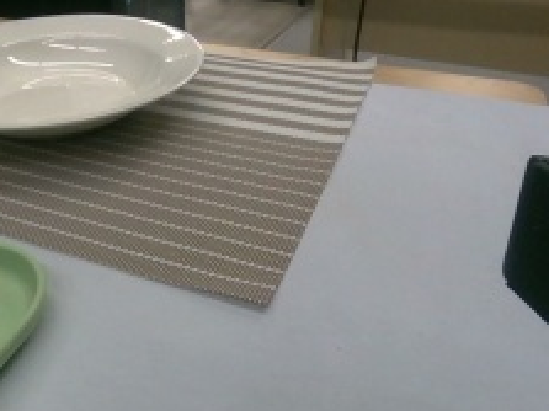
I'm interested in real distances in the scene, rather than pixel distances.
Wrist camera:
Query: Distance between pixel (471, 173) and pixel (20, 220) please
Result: 24.9 cm.
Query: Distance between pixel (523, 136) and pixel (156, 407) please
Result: 29.2 cm.
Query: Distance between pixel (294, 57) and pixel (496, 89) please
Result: 17.3 cm.
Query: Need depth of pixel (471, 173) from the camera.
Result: 32.2 cm.
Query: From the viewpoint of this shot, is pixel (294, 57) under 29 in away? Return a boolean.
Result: True
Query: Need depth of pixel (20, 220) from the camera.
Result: 25.7 cm.
